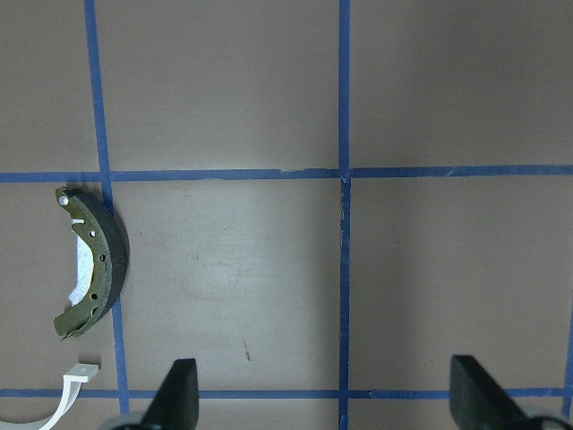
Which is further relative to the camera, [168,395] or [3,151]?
[3,151]

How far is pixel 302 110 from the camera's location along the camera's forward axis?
0.402 meters

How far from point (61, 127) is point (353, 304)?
0.344 meters

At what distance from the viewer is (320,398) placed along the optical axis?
45.2 centimetres

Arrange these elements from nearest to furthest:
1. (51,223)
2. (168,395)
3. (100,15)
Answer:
(168,395), (100,15), (51,223)

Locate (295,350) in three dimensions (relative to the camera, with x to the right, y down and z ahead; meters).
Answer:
(0.007, 0.143, 0.444)

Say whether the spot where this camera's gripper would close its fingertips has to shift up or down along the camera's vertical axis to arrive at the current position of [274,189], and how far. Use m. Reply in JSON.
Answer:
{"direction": "up", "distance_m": 0.085}

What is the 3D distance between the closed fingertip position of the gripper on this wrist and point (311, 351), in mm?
296

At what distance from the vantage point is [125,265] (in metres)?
0.429

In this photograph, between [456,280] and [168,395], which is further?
[456,280]

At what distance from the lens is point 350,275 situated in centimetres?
42.9

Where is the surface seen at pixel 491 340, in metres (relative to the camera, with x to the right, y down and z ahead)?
(0.213, 0.131, 0.437)

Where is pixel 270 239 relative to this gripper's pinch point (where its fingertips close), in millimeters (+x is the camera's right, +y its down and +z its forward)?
(-31, -34, 264)

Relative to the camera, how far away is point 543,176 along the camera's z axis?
16.03 inches

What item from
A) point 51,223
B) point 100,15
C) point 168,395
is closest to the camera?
point 168,395

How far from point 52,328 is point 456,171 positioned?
0.452m

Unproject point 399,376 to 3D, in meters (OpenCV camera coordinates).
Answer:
(0.119, 0.172, 0.446)

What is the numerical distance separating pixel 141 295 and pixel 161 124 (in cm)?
17.8

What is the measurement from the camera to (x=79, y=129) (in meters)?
0.411

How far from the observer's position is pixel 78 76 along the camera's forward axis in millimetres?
402

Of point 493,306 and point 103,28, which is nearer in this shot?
point 103,28

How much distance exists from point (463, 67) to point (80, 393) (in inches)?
20.58

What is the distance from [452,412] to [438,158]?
0.305 metres

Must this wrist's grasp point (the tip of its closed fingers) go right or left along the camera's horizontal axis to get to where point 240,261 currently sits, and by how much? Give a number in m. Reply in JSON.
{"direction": "left", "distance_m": 0.062}

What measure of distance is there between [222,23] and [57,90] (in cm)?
17.4

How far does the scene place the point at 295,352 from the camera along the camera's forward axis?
44.4cm

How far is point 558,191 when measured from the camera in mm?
409
